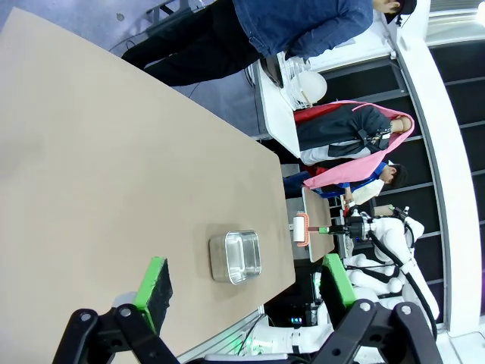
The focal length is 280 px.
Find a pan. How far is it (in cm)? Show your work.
Location: (236, 256)
Opposite edges: (232, 231), (237, 284)
Size in pixels = sqrt((237 - 232)^2 + (284 - 231)^2) = 53 px
Actual size: about 12.9 cm
Depth = focal length * actual size / size in pixels = 280 * 12.9 / 53 = 68.2 cm
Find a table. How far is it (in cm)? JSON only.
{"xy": [91, 174], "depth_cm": 38.9}
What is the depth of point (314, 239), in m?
2.155
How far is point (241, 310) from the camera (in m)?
0.714
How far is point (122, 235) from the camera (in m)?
0.424
